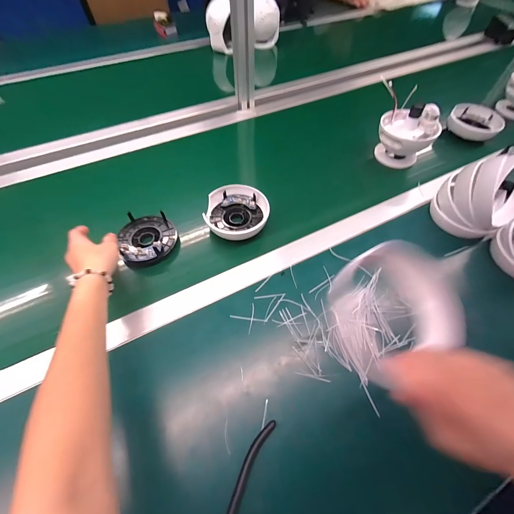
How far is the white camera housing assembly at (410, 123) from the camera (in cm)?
55.4
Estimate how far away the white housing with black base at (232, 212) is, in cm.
46.2
